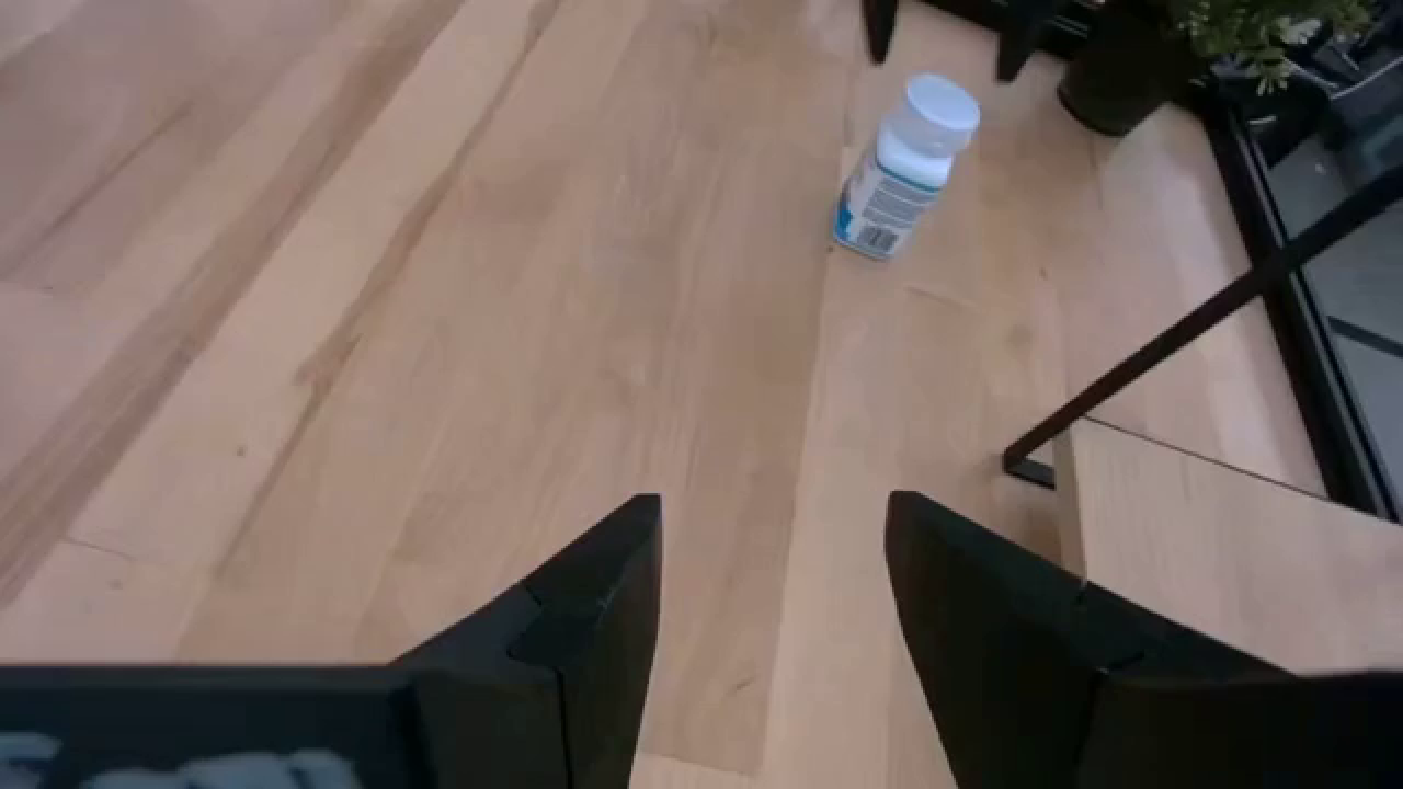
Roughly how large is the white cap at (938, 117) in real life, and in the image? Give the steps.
Physical span ≈ 3.4 cm
Opposite edges: (906, 101), (972, 135)
Span in the image = √((972 − 906)² + (135 − 101)²) = 74 px
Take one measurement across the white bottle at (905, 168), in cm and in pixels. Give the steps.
Physical span ≈ 4.0 cm
Opposite edges: (869, 147), (941, 189)
Span in the image = √((941 − 869)² + (189 − 147)²) = 83 px
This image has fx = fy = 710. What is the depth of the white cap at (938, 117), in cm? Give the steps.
Distance from the camera = focal length × physical span / span in the image = 710 × 3.4 / 74 = 32.6 cm
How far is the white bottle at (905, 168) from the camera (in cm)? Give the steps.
Distance from the camera = focal length × physical span / span in the image = 710 × 4.0 / 83 = 34.2 cm
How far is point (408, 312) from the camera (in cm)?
29.2
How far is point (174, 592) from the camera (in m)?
0.220
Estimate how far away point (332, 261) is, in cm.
29.4
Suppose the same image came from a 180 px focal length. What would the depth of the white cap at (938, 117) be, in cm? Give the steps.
Distance from the camera = focal length × physical span / span in the image = 180 × 3.4 / 74 = 8.3 cm
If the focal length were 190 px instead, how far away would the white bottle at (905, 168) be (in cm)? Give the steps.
Distance from the camera = focal length × physical span / span in the image = 190 × 4.0 / 83 = 9.2 cm
